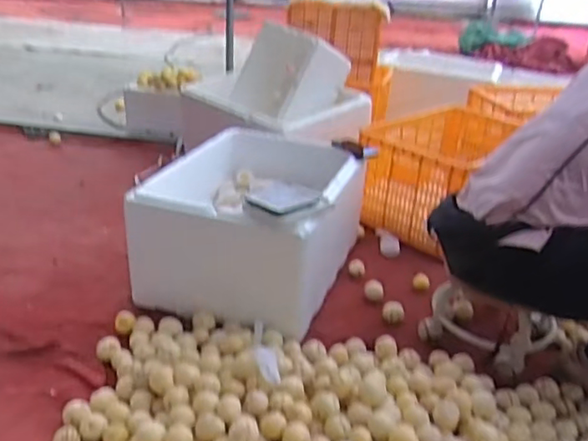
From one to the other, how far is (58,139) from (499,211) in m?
2.07

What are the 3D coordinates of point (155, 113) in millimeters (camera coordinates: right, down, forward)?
(-616, -478, 2693)

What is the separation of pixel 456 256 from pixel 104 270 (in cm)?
94.6

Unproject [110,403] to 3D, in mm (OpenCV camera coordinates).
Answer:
(-355, 355, 1172)

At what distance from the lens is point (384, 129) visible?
6.847ft

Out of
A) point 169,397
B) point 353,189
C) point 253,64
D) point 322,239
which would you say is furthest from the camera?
point 253,64

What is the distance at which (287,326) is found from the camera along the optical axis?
4.634 ft

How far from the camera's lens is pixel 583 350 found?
1298 mm

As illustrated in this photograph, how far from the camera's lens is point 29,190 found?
83.26 inches

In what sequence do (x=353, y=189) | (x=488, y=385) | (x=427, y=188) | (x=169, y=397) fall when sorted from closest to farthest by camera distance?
(x=169, y=397) → (x=488, y=385) → (x=353, y=189) → (x=427, y=188)

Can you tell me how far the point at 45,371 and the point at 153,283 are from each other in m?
0.35

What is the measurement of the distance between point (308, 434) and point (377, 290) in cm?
60.8

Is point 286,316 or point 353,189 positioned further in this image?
point 353,189

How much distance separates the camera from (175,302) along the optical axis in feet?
5.01

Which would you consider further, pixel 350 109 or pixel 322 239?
pixel 350 109

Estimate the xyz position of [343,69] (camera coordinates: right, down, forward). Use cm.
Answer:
(17.7, -53.7, 215.5)

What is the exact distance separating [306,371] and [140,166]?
1.44 meters

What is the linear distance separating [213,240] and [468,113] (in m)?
1.22

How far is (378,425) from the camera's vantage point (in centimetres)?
108.1

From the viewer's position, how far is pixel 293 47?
2132mm

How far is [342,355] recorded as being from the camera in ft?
4.22

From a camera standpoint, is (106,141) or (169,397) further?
(106,141)

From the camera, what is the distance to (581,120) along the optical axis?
115.5 centimetres
